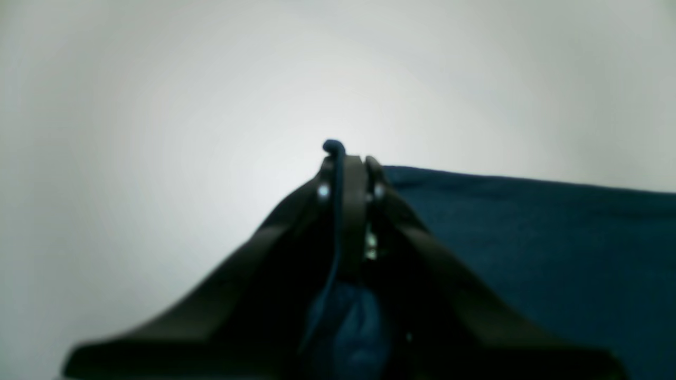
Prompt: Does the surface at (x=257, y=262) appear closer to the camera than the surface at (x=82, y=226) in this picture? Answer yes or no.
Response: yes

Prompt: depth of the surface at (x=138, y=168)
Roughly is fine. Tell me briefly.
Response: 15 centimetres, roughly.

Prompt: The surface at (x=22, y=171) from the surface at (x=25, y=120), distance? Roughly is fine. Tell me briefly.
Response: 3 centimetres or so.

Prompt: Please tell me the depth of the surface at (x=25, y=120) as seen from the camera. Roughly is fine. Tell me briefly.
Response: Roughly 16 centimetres.

